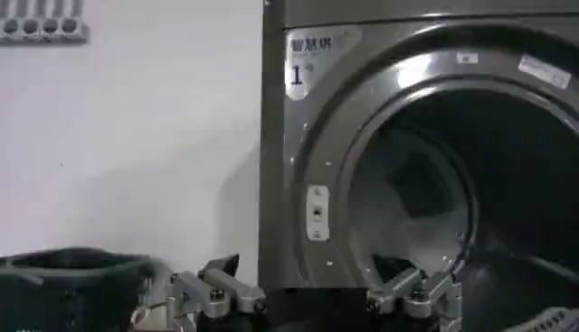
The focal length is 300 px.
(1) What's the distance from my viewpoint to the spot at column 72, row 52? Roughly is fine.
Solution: 46 cm.
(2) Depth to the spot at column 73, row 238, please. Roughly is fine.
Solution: 41 cm.
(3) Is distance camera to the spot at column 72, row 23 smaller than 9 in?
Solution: No.
